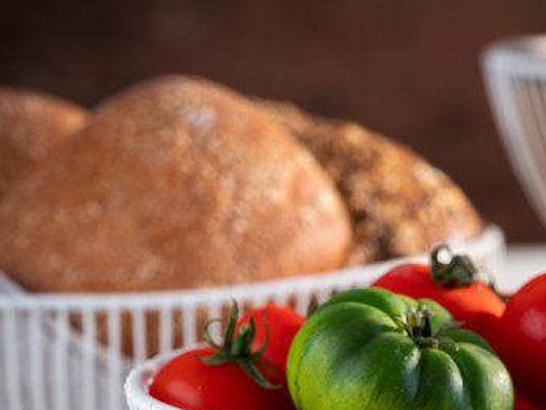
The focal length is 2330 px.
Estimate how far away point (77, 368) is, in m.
0.999
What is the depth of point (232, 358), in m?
0.794
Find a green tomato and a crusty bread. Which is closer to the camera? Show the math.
Green tomato: at (397, 373), depth ≈ 73.8 cm
Crusty bread: at (167, 200), depth ≈ 103.7 cm
Depths: 73.8 < 103.7
Closer to the camera: green tomato
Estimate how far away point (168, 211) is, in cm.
103.4
